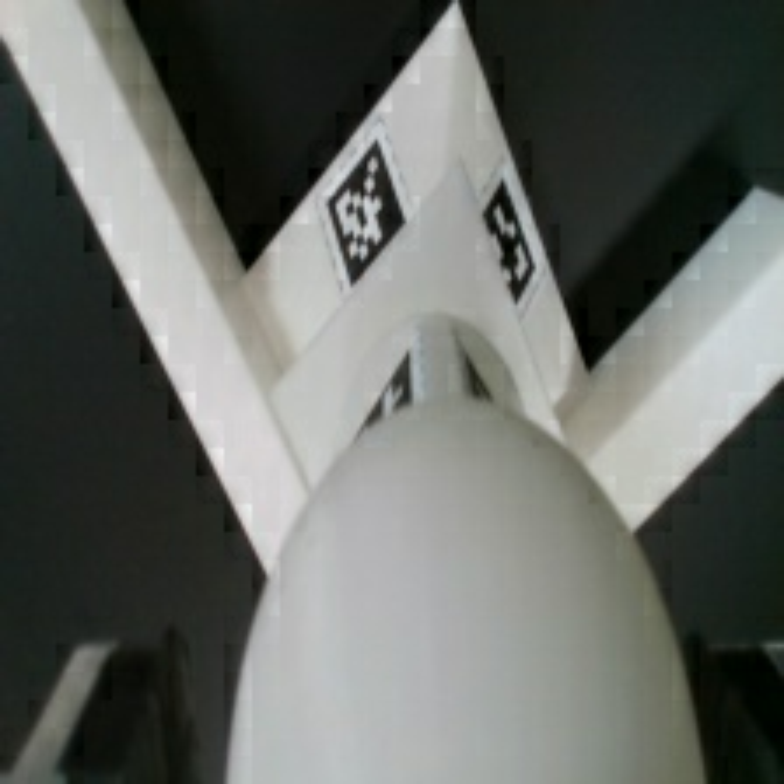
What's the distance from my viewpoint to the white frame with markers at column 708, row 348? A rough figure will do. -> Approx. 163 millimetres.
